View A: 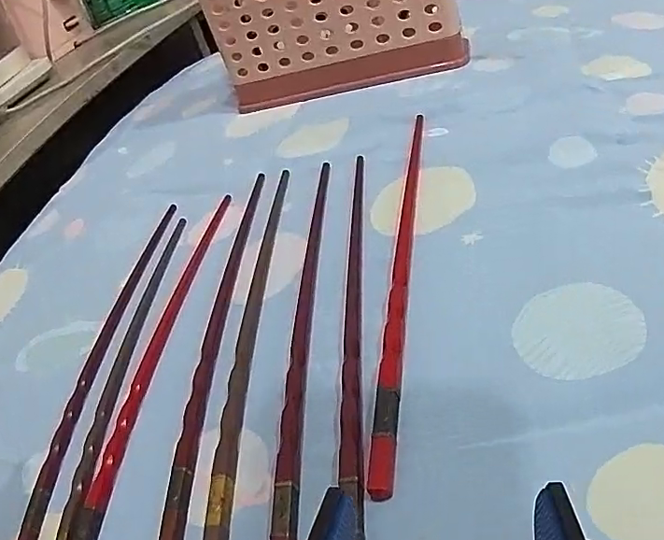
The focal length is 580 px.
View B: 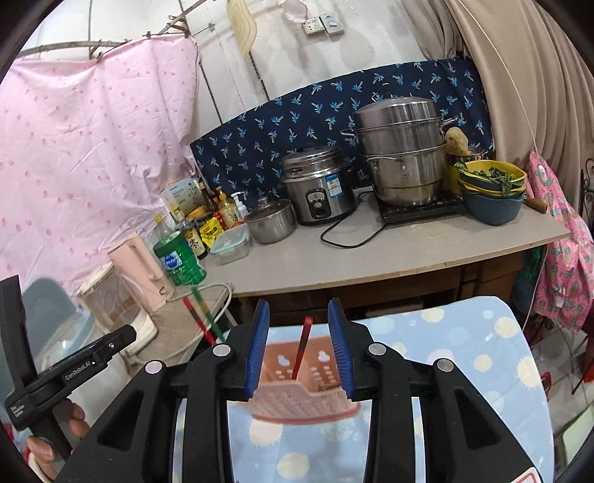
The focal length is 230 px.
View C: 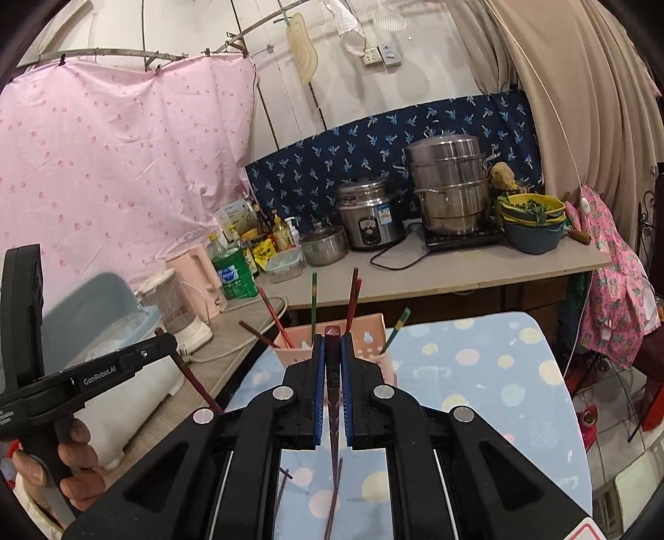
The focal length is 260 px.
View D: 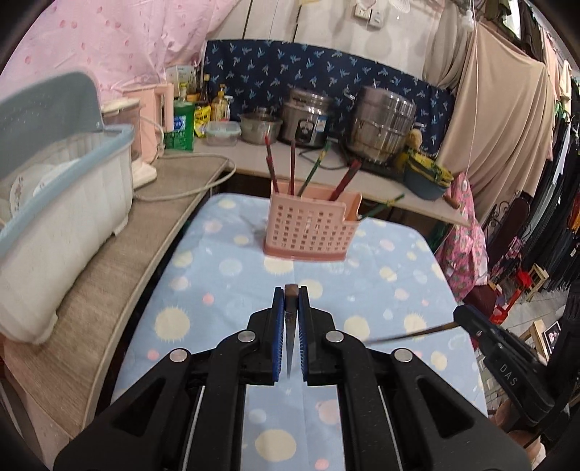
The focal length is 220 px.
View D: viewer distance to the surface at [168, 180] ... 515 millimetres
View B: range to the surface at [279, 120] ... 906 millimetres
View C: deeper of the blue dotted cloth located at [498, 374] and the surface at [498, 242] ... the surface at [498, 242]
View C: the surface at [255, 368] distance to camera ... 613 millimetres
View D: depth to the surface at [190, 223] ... 513 millimetres
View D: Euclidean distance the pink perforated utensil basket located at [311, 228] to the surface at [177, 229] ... 266 millimetres
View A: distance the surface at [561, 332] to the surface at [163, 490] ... 164 millimetres
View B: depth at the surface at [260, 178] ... 1120 millimetres
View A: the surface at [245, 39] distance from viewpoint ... 425 millimetres
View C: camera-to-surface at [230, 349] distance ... 609 millimetres
